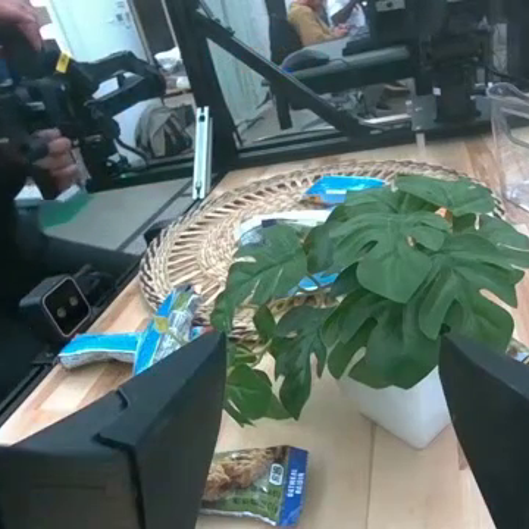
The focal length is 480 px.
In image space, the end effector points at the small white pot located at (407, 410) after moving down.
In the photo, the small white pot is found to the right of the gripper.
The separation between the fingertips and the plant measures 9.3 centimetres.
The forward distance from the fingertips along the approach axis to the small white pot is 11.1 centimetres.
